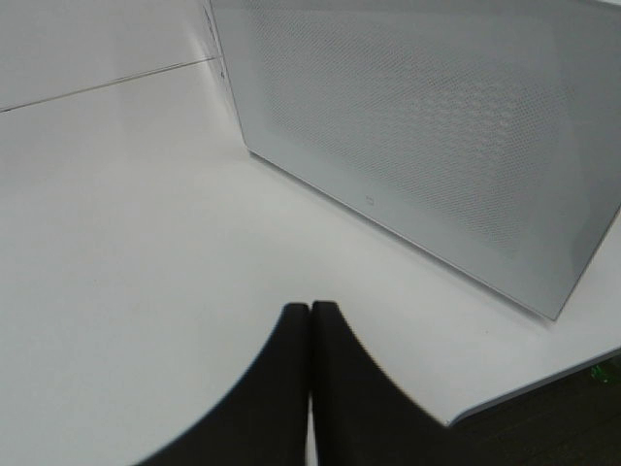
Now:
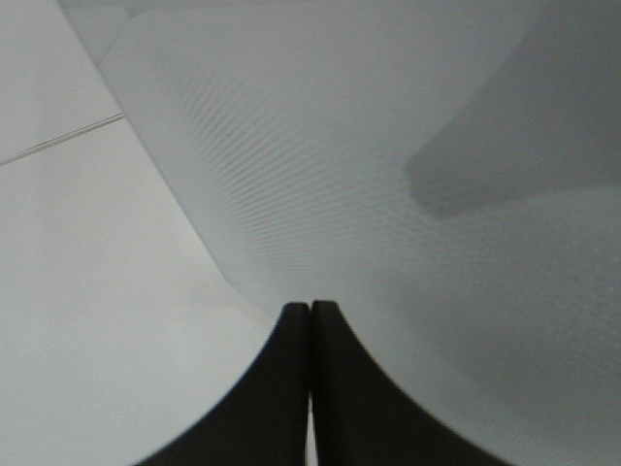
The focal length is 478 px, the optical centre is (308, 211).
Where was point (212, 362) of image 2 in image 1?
[244, 178]
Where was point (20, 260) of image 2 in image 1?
[125, 128]
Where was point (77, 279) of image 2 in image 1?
[162, 139]
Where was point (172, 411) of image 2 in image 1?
[220, 196]
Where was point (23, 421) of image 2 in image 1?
[132, 199]
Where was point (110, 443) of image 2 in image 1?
[185, 208]
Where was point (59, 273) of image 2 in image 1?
[151, 135]
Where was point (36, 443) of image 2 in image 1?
[141, 207]
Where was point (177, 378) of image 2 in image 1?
[223, 184]
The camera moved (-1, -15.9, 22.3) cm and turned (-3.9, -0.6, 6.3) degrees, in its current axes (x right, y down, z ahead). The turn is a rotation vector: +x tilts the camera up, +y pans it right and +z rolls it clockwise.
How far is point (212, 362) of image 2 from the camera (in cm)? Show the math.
In image 1: (244, 178)
Lens distortion: small
Corrected for the turn = (244, 178) rotated by (3.9, 0.6, -6.3) degrees = (244, 152)
Parallax in y = 152 - 362 = -210 px
Pixels from centre = 152 - 211 = -59 px
Depth = (focal length * move down - pixels from centre * move ahead) / parallax = (478 * (-15.9) - (-59) * 22.3) / (-210) = (-7600.2 - (-1315.7)) / (-210) = -6284.5 / (-210) = 29.9 cm
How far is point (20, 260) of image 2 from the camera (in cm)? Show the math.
In image 1: (125, 128)
Lens distortion: small
Corrected for the turn = (125, 128) rotated by (3.9, 0.6, -6.3) degrees = (119, 115)
Parallax in y = 115 - 260 = -145 px
Pixels from centre = 115 - 211 = -96 px
Depth = (focal length * move down - pixels from centre * move ahead) / parallax = (478 * (-15.9) - (-96) * 22.3) / (-145) = (-7600.2 - (-2140.8)) / (-145) = -5459.4 / (-145) = 37.7 cm
